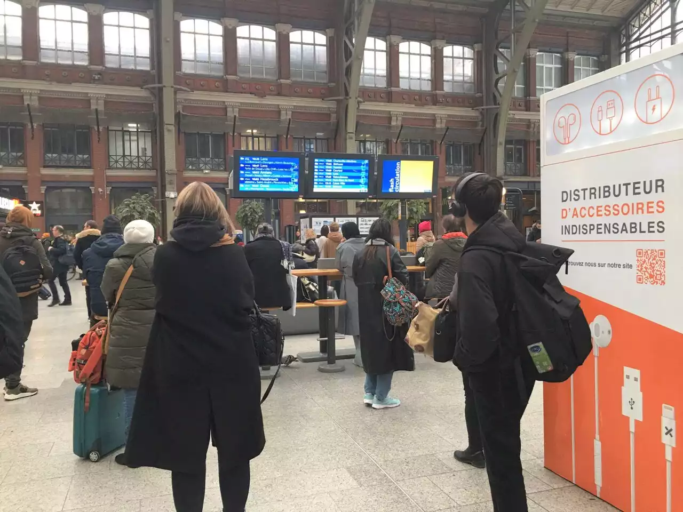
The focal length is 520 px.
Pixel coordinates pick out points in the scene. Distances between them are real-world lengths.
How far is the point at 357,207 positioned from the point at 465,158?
6.64m

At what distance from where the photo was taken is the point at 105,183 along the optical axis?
24.1 metres

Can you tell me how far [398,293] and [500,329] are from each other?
209 cm

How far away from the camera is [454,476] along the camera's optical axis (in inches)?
127

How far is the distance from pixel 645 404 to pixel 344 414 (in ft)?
8.25

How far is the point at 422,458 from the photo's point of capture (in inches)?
138

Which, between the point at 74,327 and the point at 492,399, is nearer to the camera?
the point at 492,399

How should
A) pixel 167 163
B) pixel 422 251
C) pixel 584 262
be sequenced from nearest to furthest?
1. pixel 584 262
2. pixel 422 251
3. pixel 167 163

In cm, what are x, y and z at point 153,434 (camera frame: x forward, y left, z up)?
(229, 82, -78)

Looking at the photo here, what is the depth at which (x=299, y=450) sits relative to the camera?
12.1ft

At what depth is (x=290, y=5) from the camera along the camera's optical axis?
2573cm

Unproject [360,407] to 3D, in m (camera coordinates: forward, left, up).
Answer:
(4.67, -0.17, -1.36)

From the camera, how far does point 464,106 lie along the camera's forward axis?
2831cm

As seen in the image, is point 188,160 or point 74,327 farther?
point 188,160

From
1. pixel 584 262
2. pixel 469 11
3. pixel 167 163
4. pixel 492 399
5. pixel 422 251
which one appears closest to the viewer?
pixel 492 399

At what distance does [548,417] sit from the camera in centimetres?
323

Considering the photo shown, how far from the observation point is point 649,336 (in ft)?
8.21

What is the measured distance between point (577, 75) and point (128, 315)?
32133 mm

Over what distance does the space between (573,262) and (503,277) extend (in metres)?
1.00

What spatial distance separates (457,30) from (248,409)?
2924 cm

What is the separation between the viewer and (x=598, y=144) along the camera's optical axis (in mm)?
2746

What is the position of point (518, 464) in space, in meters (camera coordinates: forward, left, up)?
(2.30, -0.78, -0.92)

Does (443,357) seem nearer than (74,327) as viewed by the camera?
Yes
